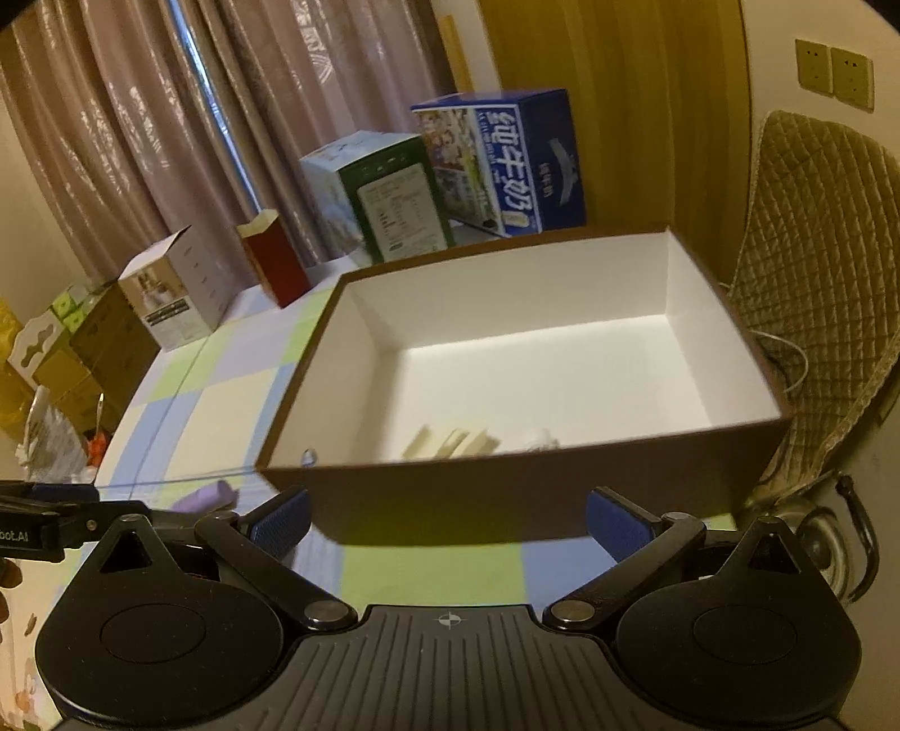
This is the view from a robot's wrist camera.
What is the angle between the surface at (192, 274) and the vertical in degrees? 1°
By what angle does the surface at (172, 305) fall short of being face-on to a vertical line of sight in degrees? 90°
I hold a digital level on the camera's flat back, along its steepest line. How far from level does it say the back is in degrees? 49°
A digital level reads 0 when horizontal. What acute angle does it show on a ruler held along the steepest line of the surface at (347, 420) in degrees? 88°
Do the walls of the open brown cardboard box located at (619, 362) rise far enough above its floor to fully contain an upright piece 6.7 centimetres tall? yep
